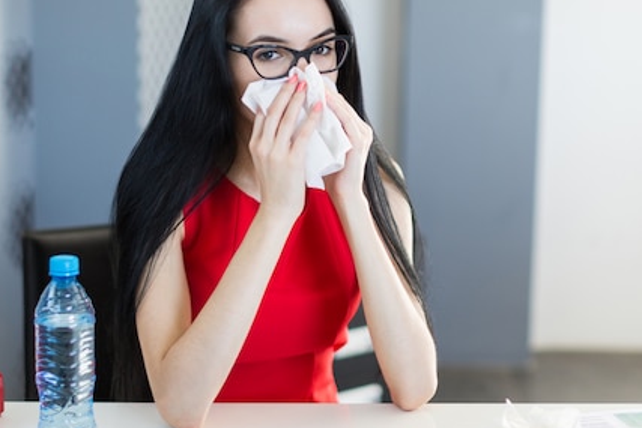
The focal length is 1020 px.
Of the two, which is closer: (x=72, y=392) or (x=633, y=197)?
(x=72, y=392)

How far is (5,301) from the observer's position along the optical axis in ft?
8.77

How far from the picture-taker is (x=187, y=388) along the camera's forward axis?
4.28 ft

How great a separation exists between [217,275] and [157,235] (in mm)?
137

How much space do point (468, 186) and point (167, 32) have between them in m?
1.14

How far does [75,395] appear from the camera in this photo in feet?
4.12

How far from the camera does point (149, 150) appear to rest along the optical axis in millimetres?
1577

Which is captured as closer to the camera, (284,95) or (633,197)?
(284,95)

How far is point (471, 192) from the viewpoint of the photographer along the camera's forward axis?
3.45 metres

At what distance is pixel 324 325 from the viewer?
1.59 metres

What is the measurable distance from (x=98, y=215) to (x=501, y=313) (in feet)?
4.74

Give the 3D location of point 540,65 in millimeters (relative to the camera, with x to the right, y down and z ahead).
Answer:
(716, -486, 3351)

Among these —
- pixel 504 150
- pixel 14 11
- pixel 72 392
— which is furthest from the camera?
pixel 504 150

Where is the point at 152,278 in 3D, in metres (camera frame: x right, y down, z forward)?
(-0.24, 0.09, 1.46)

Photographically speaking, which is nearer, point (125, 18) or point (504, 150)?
point (125, 18)

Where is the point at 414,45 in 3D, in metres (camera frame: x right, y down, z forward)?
(0.31, -0.55, 3.37)

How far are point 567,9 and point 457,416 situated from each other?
8.31 feet

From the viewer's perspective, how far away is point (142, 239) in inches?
59.1

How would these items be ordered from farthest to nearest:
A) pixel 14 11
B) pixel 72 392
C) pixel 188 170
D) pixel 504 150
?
pixel 504 150 → pixel 14 11 → pixel 188 170 → pixel 72 392

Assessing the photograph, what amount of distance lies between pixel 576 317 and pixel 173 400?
2.74 meters

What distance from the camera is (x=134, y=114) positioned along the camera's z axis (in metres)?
2.89

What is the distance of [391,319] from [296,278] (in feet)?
0.70

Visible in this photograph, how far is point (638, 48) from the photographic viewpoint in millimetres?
3623
